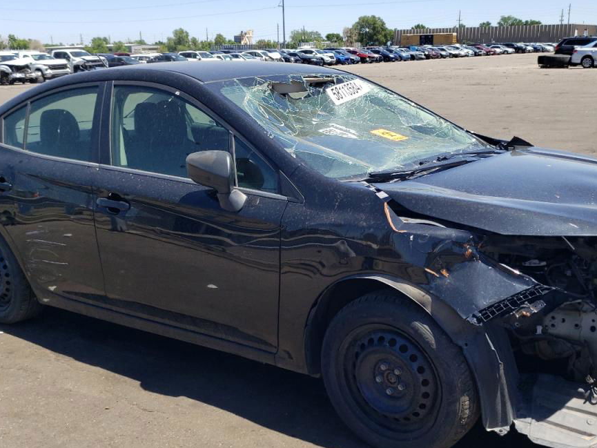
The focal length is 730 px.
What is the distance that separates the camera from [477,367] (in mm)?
3065

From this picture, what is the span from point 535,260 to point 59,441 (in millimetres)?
2486

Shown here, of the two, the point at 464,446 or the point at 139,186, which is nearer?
the point at 464,446

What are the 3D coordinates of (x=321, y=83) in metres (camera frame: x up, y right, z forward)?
(0.86, 0.14, 4.49)

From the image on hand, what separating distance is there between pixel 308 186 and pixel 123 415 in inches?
63.2

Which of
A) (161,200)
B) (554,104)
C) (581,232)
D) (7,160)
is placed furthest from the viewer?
(554,104)

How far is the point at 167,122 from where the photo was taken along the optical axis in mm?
4163

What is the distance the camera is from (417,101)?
22.0 metres

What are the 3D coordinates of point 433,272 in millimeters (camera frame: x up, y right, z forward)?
(-208, 580, 3117)

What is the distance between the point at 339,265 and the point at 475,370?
2.53 ft

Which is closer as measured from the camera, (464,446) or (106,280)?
(464,446)

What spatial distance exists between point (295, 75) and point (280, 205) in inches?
46.6

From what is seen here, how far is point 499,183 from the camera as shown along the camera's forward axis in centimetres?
354

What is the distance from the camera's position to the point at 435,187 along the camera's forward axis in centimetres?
344

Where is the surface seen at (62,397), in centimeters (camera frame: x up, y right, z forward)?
(-99, -134, 415)

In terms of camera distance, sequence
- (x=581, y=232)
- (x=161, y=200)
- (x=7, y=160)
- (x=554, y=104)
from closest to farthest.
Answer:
(x=581, y=232), (x=161, y=200), (x=7, y=160), (x=554, y=104)

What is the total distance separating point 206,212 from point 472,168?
4.70 ft

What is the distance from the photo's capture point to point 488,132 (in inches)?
542

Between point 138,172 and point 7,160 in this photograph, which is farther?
point 7,160

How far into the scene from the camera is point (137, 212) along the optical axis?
4082mm

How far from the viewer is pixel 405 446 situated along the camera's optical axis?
3315 millimetres

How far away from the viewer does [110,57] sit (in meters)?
48.9

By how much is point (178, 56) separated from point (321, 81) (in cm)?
4081
